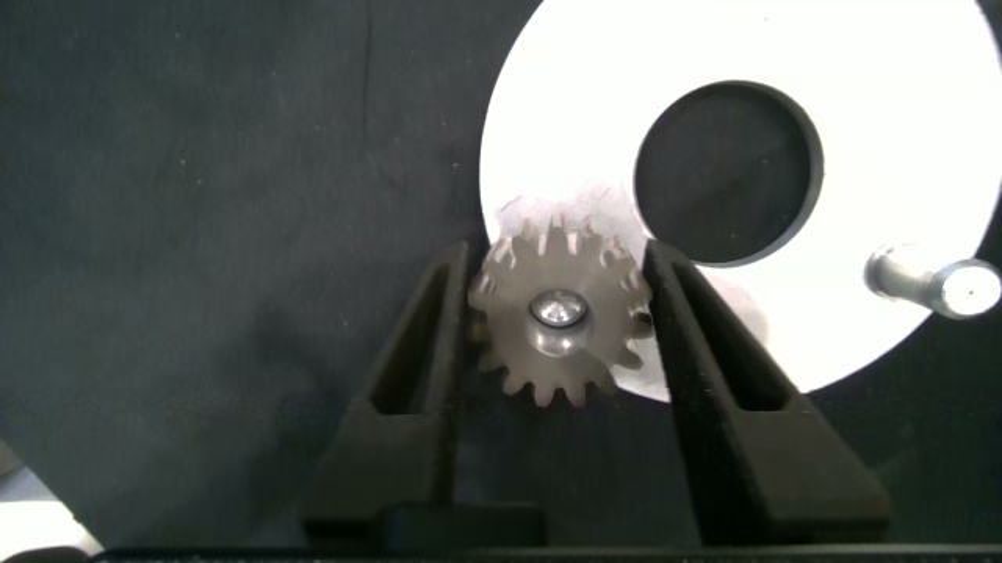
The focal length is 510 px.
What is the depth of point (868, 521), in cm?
6.2
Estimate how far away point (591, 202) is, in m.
0.141
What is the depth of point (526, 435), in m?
0.170
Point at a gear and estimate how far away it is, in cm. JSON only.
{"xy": [561, 297], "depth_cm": 11.6}
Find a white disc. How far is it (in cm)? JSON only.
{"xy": [879, 68], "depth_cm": 12.7}
